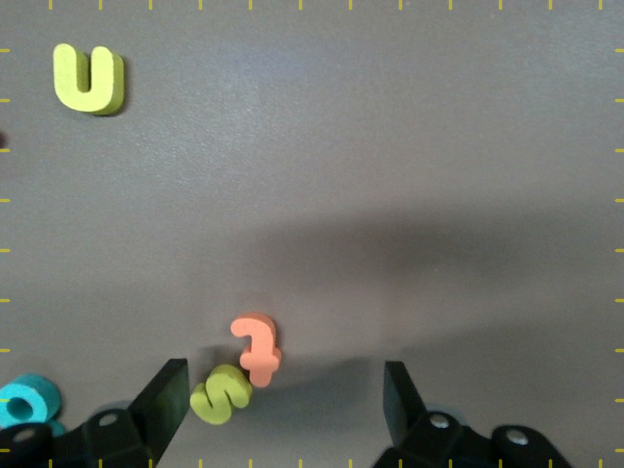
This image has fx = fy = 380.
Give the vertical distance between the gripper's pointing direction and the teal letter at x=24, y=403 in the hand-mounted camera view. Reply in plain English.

1.7 cm down in the wrist view.

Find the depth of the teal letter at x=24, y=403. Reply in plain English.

The camera is 17.0 cm from the teal letter at x=24, y=403.

